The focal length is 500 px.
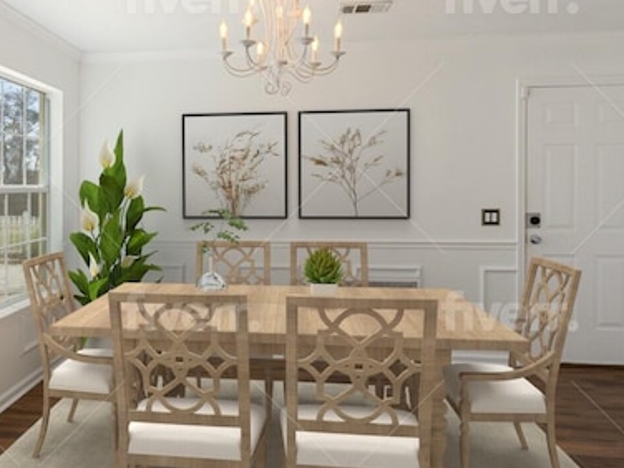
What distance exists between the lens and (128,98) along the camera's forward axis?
3861 mm

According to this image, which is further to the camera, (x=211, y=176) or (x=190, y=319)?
(x=211, y=176)

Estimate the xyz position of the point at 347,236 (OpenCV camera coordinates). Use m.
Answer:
(0.26, 0.01, 3.97)

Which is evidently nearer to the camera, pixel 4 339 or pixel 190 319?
pixel 190 319

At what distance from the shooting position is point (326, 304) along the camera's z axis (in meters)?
1.60

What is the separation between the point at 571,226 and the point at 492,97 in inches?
44.4

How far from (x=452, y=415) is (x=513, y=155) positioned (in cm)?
195

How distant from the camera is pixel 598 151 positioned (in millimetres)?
3959

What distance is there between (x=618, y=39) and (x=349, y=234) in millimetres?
2392

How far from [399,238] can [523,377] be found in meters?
1.67

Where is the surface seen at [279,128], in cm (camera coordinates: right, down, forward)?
(-27, -84, 387)

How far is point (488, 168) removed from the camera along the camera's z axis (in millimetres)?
3956

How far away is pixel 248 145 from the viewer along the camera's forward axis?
3.88 meters

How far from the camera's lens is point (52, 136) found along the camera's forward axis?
3.59 m

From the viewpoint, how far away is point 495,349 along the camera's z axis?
6.65 feet

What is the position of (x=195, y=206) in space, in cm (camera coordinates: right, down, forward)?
(-96, -23, 392)

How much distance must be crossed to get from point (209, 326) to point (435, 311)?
761 mm

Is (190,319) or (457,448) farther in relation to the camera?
(457,448)

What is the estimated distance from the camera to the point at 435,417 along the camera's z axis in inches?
86.9

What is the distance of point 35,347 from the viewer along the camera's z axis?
3.28 m

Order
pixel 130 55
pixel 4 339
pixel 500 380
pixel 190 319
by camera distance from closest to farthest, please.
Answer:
pixel 190 319 → pixel 500 380 → pixel 4 339 → pixel 130 55

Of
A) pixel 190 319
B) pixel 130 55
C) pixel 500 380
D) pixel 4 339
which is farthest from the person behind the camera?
pixel 130 55

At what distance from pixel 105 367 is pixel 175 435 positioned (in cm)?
75
